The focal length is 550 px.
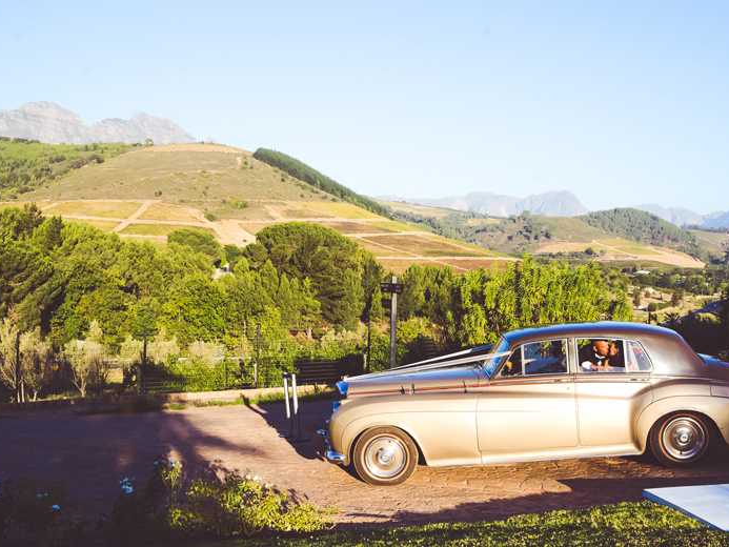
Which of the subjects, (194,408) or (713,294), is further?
(713,294)

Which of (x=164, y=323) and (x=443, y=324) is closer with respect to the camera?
(x=443, y=324)

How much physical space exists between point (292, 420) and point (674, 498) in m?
6.40

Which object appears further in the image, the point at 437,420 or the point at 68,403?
the point at 68,403

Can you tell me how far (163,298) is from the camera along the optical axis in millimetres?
43953

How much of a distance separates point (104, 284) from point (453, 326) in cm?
3424

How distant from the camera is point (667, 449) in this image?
5.76 m

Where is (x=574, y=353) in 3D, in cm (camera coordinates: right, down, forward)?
(226, 87, 590)

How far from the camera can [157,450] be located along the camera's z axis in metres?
7.67

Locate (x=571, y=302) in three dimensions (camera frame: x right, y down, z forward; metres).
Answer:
(4.85, 0.68, 12.82)

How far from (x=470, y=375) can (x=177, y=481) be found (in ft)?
11.0

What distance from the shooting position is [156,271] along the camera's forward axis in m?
47.4

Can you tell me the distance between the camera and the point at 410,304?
43950 mm

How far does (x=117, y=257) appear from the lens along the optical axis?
47.8 meters

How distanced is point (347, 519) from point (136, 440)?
15.3 ft

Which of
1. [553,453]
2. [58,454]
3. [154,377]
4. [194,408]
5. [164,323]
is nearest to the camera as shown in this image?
[553,453]

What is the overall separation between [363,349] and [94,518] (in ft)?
31.2

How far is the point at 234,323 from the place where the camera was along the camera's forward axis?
27.2 metres

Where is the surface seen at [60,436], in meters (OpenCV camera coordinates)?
(-4.64, 2.48, 8.58)

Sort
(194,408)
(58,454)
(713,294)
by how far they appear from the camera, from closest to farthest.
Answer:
(58,454)
(194,408)
(713,294)

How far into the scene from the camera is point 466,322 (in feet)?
44.9

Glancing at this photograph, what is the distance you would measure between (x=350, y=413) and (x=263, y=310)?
87.2 ft

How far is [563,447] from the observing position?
18.6 ft
